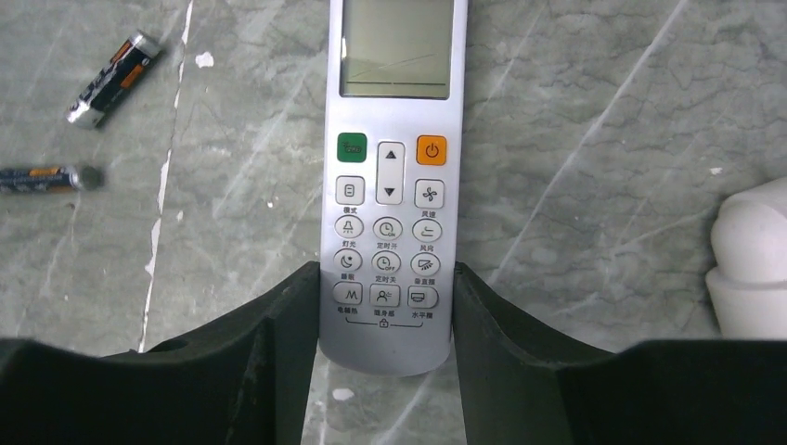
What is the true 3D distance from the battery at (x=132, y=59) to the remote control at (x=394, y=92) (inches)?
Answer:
4 in.
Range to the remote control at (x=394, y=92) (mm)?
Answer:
134 mm.
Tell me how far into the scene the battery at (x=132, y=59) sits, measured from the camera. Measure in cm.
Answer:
15 cm.
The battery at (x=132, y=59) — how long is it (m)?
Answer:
0.04 m.
